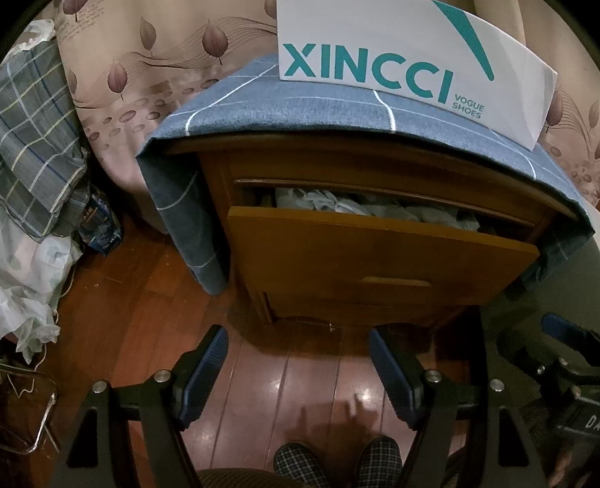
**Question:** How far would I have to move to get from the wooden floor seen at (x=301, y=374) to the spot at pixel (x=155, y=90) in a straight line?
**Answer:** Around 28.7 in

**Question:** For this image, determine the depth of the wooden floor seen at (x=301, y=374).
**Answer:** Around 18.0 in

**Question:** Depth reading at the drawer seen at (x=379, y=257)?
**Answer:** Around 9.1 in

